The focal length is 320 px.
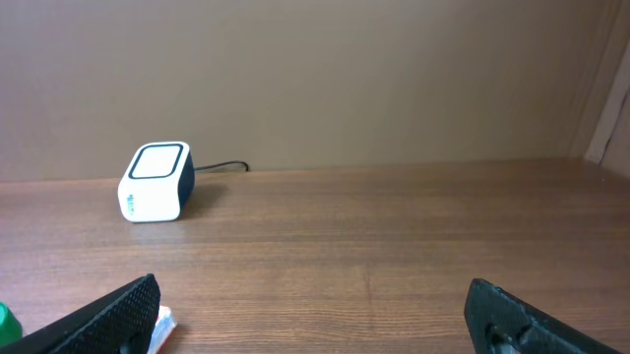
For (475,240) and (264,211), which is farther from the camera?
(264,211)

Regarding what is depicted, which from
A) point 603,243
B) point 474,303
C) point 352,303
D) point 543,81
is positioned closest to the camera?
point 474,303

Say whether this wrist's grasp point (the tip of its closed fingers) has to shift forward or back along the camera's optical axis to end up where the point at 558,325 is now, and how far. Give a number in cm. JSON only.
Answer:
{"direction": "back", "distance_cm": 3.0}

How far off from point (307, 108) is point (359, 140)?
0.383 ft

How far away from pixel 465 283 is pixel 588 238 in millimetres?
199

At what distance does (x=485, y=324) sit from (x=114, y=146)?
0.691 m

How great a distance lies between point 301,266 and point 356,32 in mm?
388

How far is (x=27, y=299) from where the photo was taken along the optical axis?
1.143ft

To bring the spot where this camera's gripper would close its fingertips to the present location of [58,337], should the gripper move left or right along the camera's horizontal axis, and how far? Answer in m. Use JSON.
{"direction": "left", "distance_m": 0.048}

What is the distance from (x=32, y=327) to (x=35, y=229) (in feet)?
0.751

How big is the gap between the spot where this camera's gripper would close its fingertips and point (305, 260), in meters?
0.301

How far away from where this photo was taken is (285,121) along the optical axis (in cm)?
59.7

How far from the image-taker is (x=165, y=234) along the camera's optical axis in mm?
451

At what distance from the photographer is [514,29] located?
20.78 inches

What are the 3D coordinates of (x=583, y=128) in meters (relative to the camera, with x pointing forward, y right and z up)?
(0.600, 0.515, 0.090)

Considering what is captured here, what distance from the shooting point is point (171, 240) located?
438 millimetres

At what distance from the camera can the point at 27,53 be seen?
1.775ft

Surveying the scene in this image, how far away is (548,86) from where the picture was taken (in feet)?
1.862

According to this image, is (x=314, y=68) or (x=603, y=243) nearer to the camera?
(x=603, y=243)

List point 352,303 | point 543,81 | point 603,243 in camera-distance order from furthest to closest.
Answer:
point 543,81
point 603,243
point 352,303

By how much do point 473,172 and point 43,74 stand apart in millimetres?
789

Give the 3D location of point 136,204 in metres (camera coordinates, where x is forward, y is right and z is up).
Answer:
(0.467, -0.258, -0.042)

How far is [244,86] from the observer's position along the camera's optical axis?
0.568 metres

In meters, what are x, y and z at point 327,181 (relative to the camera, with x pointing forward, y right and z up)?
(0.581, 0.028, -0.010)

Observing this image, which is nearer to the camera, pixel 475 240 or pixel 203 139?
pixel 475 240

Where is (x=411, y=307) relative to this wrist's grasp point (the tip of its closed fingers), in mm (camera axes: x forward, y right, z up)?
(221, 99, -96)

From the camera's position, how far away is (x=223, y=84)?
0.566m
